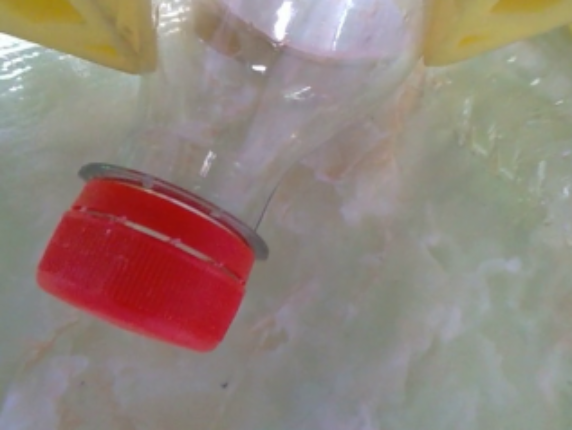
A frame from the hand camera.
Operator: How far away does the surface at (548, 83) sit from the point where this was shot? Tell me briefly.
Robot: 180 mm or so.
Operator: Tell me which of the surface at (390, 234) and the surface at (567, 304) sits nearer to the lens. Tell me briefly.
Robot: The nearer one is the surface at (390, 234).
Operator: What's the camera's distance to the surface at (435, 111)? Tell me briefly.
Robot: Estimated at 155 mm.
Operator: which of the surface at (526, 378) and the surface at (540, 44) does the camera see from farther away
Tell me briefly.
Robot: The surface at (540, 44) is the farther one.
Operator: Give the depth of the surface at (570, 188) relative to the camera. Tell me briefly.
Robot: That's 172 mm.
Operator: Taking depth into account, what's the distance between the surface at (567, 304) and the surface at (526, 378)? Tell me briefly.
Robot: My estimate is 35 mm.
